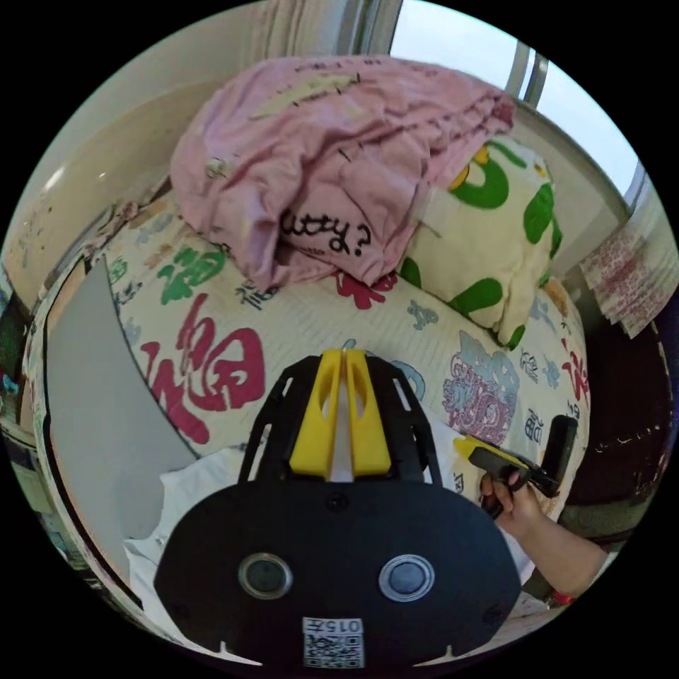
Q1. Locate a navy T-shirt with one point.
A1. No navy T-shirt in view

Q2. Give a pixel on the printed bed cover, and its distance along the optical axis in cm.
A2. <297, 318>, 41 cm

